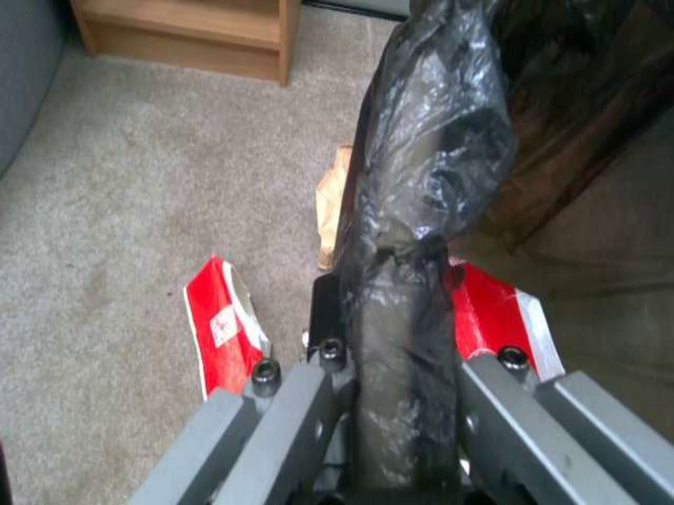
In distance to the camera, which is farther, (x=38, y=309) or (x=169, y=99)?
(x=169, y=99)

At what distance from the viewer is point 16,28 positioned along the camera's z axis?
513mm

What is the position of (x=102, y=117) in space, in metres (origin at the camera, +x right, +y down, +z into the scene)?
(-0.407, -0.180, 0.593)

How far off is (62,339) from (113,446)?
11.8 centimetres

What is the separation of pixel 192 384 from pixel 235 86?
1.532 feet

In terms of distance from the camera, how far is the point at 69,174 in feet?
1.69

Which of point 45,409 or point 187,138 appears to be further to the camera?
point 187,138

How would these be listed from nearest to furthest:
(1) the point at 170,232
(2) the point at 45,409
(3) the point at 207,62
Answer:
(2) the point at 45,409 < (1) the point at 170,232 < (3) the point at 207,62

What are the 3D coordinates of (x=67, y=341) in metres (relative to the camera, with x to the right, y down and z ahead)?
(-0.313, 0.074, 0.397)

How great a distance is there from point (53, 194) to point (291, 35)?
0.49m

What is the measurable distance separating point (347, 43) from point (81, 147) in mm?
570

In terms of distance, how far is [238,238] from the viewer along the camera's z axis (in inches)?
20.22

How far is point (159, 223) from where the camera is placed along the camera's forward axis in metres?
0.51

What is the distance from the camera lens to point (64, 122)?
22.48 inches

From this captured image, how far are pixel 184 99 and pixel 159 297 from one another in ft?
1.10

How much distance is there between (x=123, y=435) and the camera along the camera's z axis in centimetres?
36.9

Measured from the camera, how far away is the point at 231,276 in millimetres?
417

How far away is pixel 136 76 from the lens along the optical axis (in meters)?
0.67

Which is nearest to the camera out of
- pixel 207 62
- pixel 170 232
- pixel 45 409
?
pixel 45 409

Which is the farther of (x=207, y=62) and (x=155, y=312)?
(x=207, y=62)

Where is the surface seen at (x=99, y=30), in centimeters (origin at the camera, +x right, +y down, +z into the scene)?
(-46.3, -32.8, 66.3)

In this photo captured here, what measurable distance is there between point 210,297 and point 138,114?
357 mm

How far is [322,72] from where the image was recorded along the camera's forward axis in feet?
2.46
